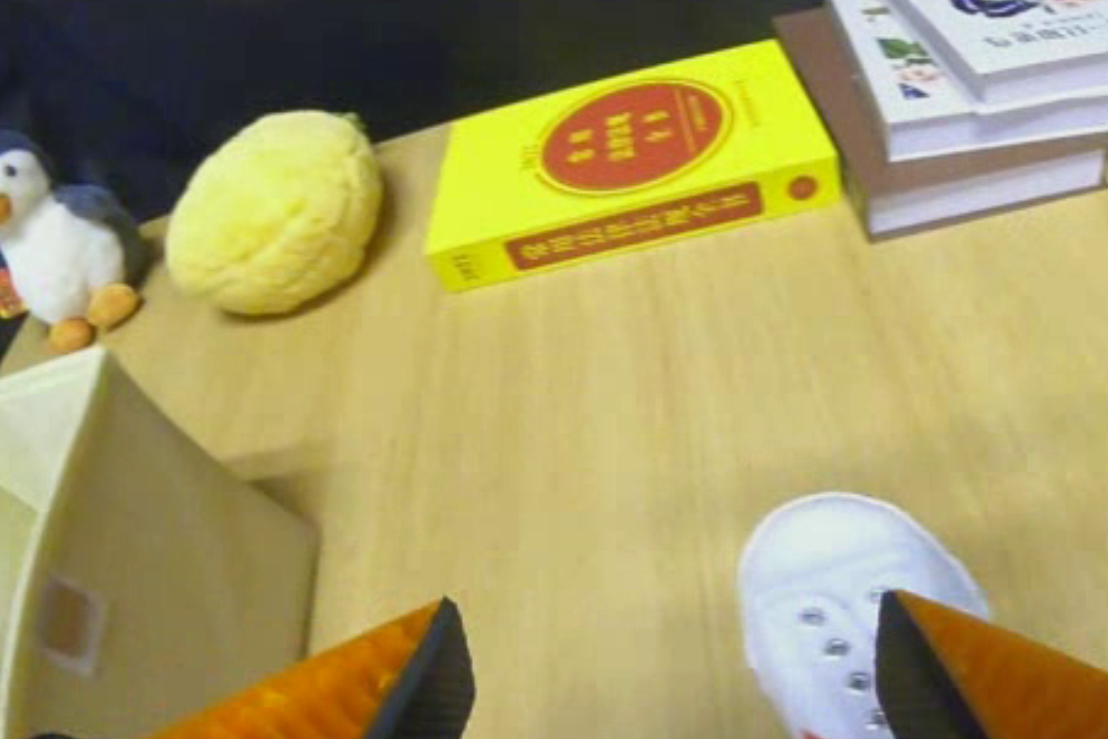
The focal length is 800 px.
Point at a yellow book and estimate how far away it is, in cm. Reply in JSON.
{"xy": [664, 155], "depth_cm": 50.4}
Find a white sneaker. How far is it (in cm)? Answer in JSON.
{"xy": [837, 546], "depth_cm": 26.8}
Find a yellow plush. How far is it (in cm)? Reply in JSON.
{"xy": [272, 223], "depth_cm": 48.9}
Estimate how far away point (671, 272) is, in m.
0.477
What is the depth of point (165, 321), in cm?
58.3
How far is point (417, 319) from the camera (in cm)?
50.3
